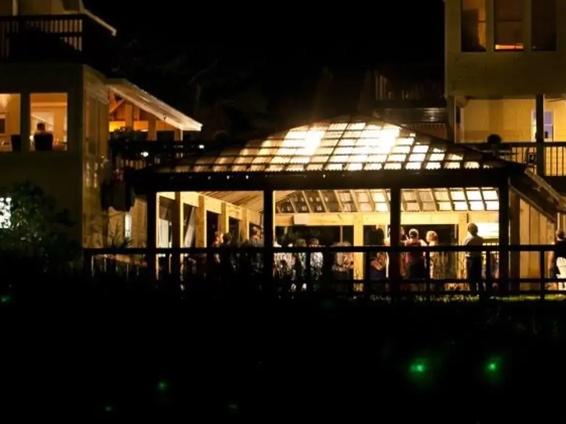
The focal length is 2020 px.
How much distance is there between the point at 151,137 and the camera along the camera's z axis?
5422 cm

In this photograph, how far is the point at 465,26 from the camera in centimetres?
5057

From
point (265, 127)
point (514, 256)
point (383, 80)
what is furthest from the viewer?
point (265, 127)

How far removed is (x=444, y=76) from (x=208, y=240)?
7890 mm

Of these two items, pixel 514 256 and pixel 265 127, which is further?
pixel 265 127

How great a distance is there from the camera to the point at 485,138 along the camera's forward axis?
51.7m

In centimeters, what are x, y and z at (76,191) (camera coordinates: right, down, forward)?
(-464, -46, 4536)

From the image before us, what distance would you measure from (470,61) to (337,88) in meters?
28.0

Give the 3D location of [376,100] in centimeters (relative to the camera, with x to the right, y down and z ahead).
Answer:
(252, -302, 5448)

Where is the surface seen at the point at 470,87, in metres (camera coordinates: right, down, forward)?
(4.69, -3.11, 50.25)

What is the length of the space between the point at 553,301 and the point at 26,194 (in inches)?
481

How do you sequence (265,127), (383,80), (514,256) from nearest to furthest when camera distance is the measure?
(514,256)
(383,80)
(265,127)

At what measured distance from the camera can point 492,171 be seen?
4018 centimetres

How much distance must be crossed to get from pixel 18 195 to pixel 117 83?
6.05m

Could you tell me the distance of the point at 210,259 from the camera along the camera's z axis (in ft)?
110

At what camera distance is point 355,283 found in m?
35.4

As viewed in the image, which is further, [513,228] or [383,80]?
[383,80]

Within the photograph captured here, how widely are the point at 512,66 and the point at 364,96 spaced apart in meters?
7.40

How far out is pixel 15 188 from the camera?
42660 mm

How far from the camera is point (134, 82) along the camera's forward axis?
62.9 metres

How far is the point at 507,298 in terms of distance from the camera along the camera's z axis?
120 ft

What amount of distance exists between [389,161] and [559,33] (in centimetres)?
988
